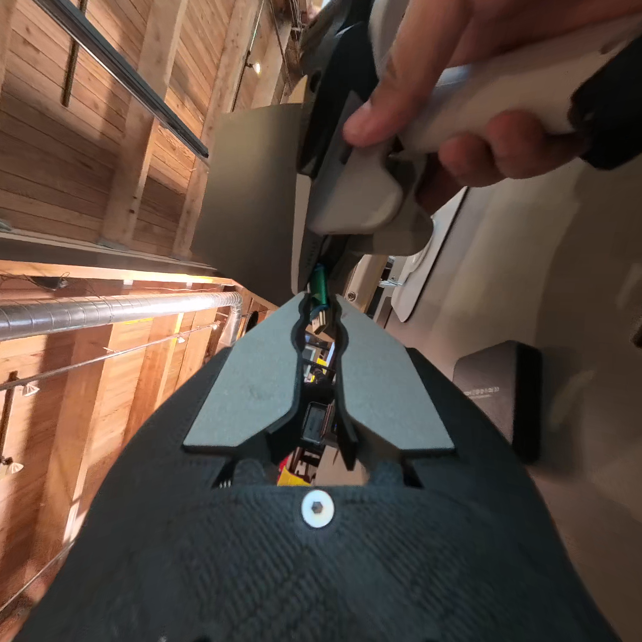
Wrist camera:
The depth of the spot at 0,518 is 2.85 m.
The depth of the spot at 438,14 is 0.09 m.
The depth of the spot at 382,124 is 0.11 m.
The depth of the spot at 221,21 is 3.57 m.
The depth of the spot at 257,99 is 4.91 m.
